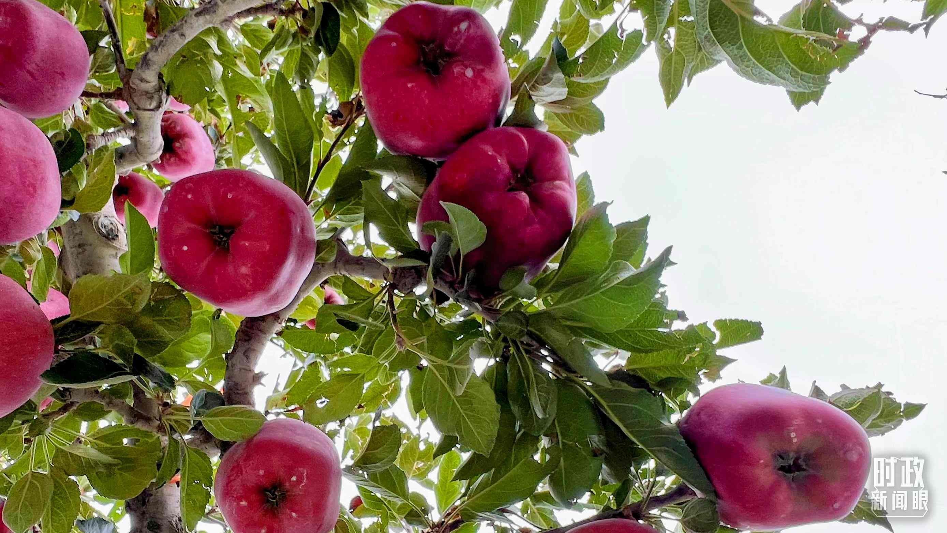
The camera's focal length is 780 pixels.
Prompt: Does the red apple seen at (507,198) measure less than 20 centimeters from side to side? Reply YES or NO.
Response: YES

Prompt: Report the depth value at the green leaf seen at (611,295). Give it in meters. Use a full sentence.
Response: The distance from the camera to the green leaf seen at (611,295) is 0.38 meters.

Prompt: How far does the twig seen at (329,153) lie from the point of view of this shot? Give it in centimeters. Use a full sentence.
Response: The camera sees the twig seen at (329,153) at a depth of 48 centimeters.

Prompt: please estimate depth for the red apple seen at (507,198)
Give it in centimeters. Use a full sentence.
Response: The red apple seen at (507,198) is at a depth of 39 centimeters.

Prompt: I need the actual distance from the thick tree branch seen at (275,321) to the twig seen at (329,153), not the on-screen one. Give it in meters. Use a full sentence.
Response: The thick tree branch seen at (275,321) and the twig seen at (329,153) are 0.11 meters apart.

